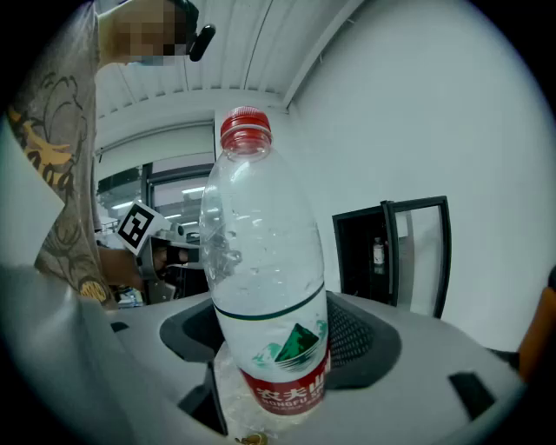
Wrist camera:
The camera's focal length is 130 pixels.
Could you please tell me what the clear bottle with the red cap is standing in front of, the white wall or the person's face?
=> The white wall
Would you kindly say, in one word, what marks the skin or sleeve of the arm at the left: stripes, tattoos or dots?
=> Tattoos
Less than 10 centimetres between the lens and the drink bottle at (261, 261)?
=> yes
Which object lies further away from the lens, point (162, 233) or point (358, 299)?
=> point (162, 233)
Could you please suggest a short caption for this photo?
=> Clear plastic bottle in a bright workspace
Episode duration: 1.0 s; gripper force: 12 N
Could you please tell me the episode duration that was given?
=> 1.0 s
